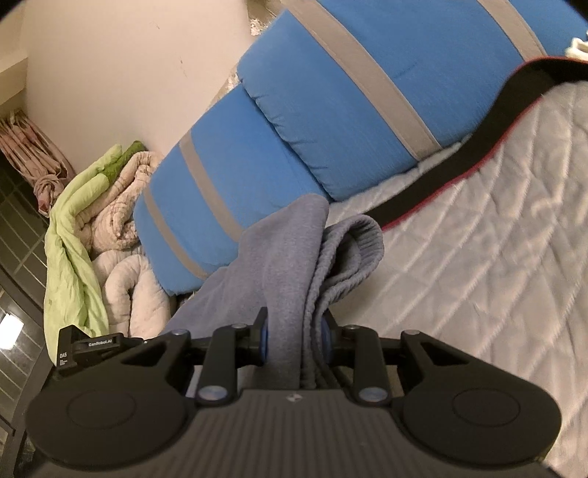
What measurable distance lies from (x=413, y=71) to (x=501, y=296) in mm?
279

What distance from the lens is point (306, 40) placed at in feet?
1.028

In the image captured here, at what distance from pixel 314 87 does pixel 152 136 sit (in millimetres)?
885

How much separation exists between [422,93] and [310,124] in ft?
0.575

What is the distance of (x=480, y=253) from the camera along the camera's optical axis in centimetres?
19.8

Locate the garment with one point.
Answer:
[279,265]

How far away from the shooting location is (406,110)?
0.988 feet

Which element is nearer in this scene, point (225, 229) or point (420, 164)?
point (420, 164)

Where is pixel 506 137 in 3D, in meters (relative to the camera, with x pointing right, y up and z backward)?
(0.231, 0.119, -0.208)

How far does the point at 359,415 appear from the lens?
0.049 meters

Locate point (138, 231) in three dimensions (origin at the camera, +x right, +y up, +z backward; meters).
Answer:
(-0.473, 0.054, -0.751)

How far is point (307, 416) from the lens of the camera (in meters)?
0.049

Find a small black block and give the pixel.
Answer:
(90,348)

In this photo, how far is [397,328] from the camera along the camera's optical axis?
0.224m

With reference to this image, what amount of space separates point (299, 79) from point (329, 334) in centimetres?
38.1

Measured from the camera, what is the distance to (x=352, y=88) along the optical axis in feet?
1.053

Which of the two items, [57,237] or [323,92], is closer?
[323,92]

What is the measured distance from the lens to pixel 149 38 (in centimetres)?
63.8

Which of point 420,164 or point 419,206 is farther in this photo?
point 420,164
